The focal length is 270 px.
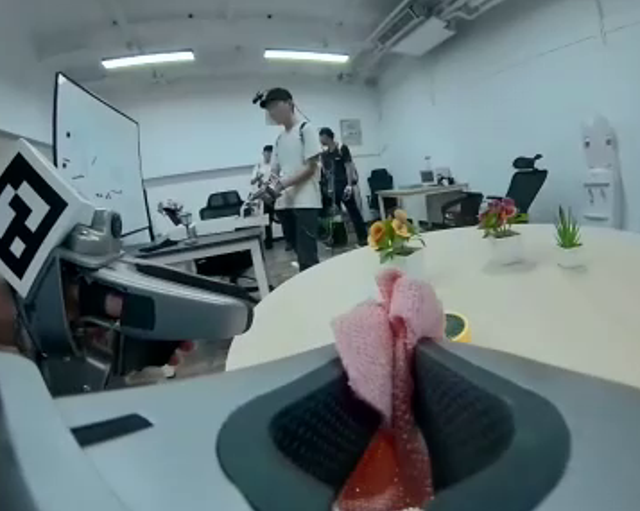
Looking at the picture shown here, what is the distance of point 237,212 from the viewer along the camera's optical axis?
2.88 metres

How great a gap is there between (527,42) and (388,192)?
108.66 inches

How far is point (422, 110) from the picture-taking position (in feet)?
12.67

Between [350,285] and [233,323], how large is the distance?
19.24 inches

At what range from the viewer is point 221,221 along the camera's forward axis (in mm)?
1913

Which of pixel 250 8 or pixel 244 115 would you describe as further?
pixel 244 115

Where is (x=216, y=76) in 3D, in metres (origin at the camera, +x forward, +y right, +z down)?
(4.174, -1.984, -2.985)

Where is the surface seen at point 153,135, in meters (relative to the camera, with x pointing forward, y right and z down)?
(4.161, -2.881, -1.843)

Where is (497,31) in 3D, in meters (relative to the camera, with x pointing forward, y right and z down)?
(2.102, 2.017, -2.714)

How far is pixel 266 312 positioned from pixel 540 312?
0.53m

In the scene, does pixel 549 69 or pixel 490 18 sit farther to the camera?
pixel 490 18

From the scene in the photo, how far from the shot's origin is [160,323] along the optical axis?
0.16m

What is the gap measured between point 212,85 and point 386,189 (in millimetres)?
3802

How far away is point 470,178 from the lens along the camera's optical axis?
3266mm

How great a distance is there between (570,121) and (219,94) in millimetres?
5204

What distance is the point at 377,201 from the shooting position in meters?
4.95

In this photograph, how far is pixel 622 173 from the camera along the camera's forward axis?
135.8cm

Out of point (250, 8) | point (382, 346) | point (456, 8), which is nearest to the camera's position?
point (382, 346)

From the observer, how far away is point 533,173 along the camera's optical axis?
6.079ft

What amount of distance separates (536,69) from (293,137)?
269.5 centimetres

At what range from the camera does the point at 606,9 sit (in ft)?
2.93

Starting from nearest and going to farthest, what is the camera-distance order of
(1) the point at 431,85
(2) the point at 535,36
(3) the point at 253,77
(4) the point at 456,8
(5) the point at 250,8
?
(2) the point at 535,36 < (4) the point at 456,8 < (5) the point at 250,8 < (1) the point at 431,85 < (3) the point at 253,77

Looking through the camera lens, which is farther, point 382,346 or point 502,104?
point 502,104
